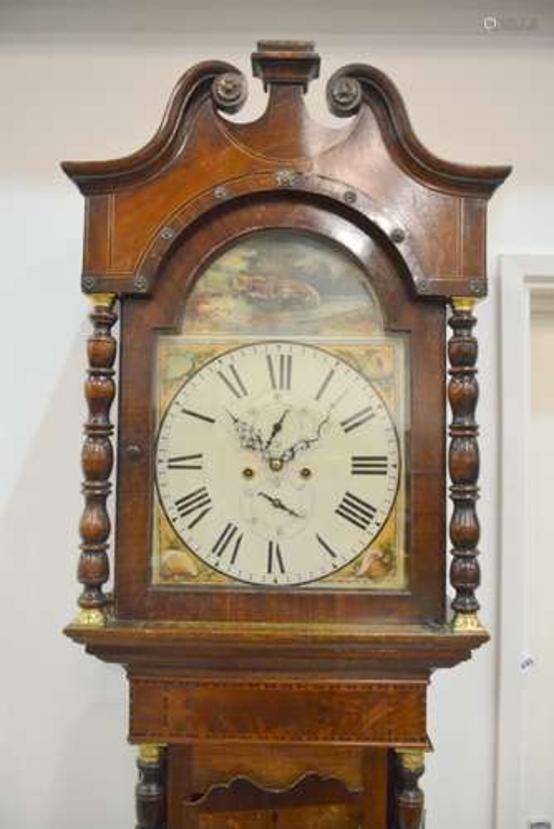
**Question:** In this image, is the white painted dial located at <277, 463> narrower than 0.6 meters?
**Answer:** Yes.

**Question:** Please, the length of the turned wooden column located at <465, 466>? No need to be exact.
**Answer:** About 0.4 meters.

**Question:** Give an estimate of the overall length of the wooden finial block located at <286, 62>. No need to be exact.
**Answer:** About 0.1 meters.

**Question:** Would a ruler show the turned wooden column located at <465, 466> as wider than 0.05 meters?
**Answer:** No.

